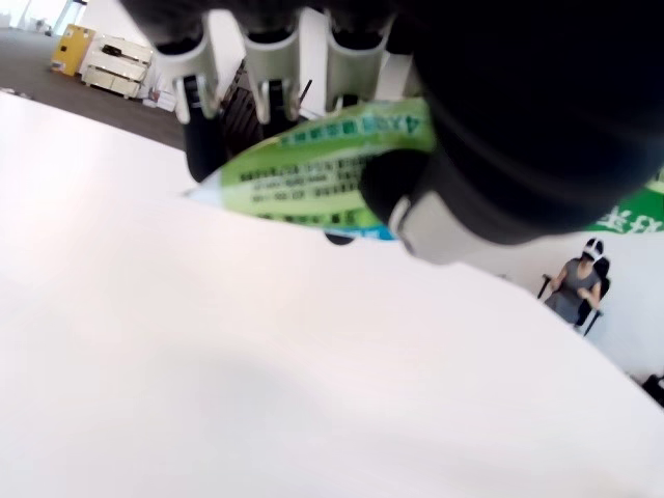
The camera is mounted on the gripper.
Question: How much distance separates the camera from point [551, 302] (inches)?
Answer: 122.1 inches

